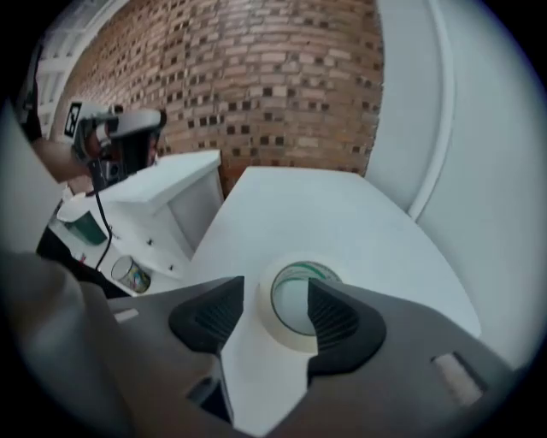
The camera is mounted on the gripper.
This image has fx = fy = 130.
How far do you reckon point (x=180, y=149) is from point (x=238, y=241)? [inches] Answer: About 30.6 inches.
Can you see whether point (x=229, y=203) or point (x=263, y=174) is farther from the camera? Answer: Point (x=263, y=174).
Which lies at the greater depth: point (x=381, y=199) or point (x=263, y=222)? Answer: Point (x=381, y=199).
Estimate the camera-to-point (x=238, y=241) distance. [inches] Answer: About 10.2 inches.
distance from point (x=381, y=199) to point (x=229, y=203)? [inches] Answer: About 21.8 inches.
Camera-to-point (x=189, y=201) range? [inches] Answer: About 19.3 inches.
